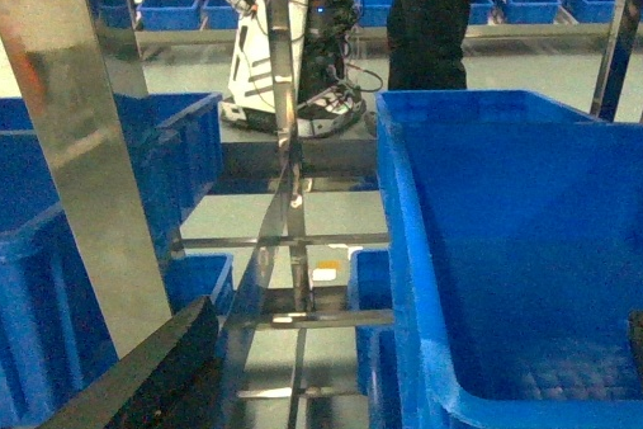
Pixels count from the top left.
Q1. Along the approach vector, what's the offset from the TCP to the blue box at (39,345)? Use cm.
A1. 19.3

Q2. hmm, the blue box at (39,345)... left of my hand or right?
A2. left

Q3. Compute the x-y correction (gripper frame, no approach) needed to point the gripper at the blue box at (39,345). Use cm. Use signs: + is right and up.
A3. -26.3, -22.4

